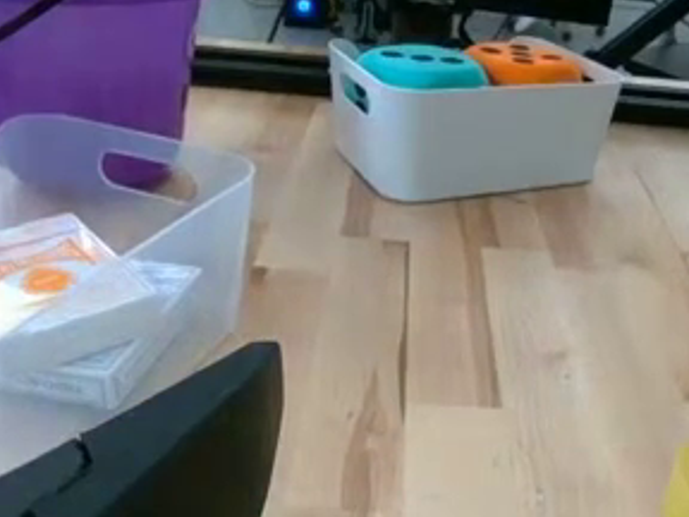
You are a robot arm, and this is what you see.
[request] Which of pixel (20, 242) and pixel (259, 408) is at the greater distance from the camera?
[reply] pixel (20, 242)
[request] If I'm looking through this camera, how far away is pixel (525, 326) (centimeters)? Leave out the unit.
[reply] 40.1
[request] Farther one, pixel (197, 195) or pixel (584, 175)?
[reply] pixel (584, 175)
